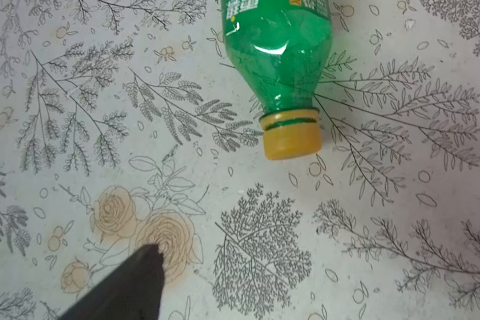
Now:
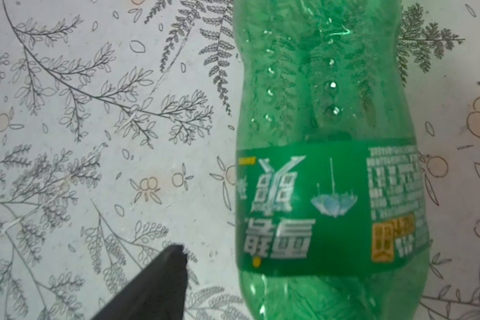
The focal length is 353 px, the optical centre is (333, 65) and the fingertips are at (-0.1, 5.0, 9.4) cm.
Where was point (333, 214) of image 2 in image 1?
out of view
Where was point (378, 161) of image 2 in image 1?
out of view
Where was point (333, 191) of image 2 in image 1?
out of view
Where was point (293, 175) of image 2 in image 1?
out of view
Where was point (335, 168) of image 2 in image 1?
out of view
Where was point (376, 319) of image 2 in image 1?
[294, 30]
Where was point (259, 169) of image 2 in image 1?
out of view
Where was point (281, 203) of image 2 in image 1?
out of view
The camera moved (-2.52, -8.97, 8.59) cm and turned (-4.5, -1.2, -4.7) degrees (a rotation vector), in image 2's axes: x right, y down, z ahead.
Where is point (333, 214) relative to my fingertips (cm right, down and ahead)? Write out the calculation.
In image 1: out of view, so can't triangulate
Depth ~ 9.0 cm
Right of the camera ~ 0.0 cm
Down from the camera ~ 3.5 cm
From the fingertips = (right, down, depth) - fingertips = (0.0, 3.5, 9.0) - (-0.1, 5.0, 9.4) = (0.1, -1.5, -0.4) cm
Would the fingertips close on that exact spot? maybe
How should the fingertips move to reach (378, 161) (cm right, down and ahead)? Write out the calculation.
In image 1: out of view, so can't triangulate
Depth ~ 9.5 cm
Right of the camera ~ 1.2 cm
Down from the camera ~ 2.4 cm
From the fingertips = (right, down, depth) - fingertips = (1.2, 2.4, 9.5) - (-0.1, 5.0, 9.4) = (1.3, -2.6, 0.1) cm
Would the fingertips close on that exact spot? no
